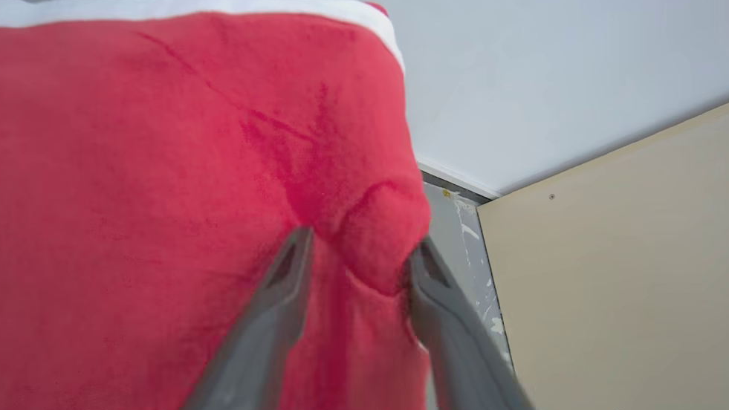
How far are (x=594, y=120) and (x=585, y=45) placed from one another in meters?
0.227

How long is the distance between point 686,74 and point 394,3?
561 millimetres

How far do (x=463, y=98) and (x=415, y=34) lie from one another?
0.166 meters

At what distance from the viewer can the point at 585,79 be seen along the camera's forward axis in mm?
622

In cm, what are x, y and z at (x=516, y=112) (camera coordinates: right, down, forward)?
(28.6, -17.4, 68.5)

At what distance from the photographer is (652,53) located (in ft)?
1.913

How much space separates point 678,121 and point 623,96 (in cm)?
21.1

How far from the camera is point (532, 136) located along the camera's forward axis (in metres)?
0.756

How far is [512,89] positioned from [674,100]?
35.7 cm

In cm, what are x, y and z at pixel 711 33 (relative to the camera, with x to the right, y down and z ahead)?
(54.8, -27.1, 55.3)

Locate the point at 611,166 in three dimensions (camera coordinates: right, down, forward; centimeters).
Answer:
(55.4, -8.6, 80.0)

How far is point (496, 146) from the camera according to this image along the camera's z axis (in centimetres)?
77.6

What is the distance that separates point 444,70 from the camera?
0.580 metres

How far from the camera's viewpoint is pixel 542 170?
88.7 centimetres

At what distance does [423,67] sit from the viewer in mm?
572

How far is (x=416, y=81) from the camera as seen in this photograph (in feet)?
1.930

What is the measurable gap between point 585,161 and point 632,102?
0.207 metres

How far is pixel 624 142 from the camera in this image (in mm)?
814
